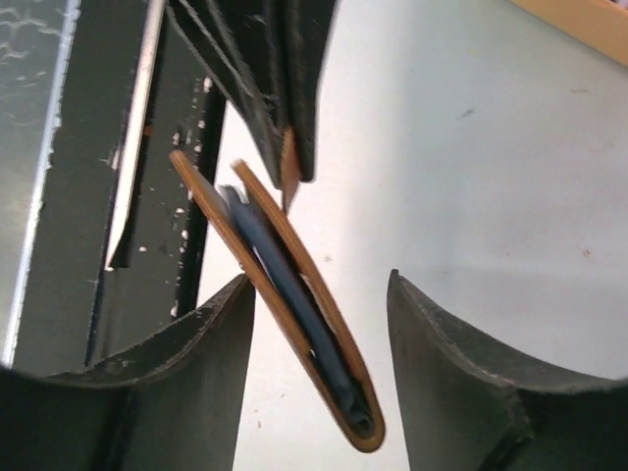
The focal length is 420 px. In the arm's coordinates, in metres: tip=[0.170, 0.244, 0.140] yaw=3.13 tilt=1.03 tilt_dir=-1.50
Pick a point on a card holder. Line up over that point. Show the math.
Card holder: pixel (236, 225)
Spot straight below the gripper: (320, 283)
Error right in the image ~ -0.016 m
Error up in the image ~ 0.015 m
Image right, in the arm's axes = (cos(yaw), sin(yaw)) = (cos(3.13), sin(3.13)) = (-1.000, 0.012)
Image up, in the arm's axes = (-sin(yaw), cos(yaw)) = (-0.012, -1.000)
Move = error right * image right + error up * image up = -0.016 * (-1.000, 0.012) + 0.015 * (-0.012, -1.000) = (0.016, -0.015) m
Target = tip + move = (0.170, 0.244) + (0.016, -0.015) = (0.186, 0.229) m
Distance to move = sqrt(0.016**2 + (-0.015)**2) = 0.022 m
Lined up before moving (within 0.02 m)? 0.022 >= 0.02, so no
